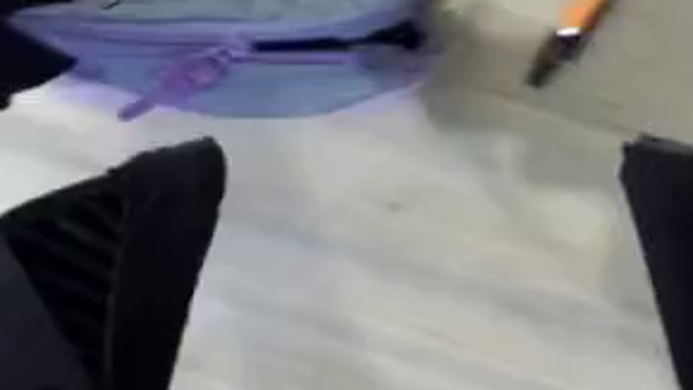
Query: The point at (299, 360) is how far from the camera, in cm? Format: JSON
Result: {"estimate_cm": 52.2}
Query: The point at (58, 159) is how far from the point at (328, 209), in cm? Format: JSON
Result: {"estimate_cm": 16.2}
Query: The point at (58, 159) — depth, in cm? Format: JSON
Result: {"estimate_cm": 52.2}
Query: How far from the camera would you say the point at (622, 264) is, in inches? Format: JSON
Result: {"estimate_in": 18.2}
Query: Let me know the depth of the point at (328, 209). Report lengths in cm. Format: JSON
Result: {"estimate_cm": 49.2}
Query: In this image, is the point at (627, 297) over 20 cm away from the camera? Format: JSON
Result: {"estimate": true}
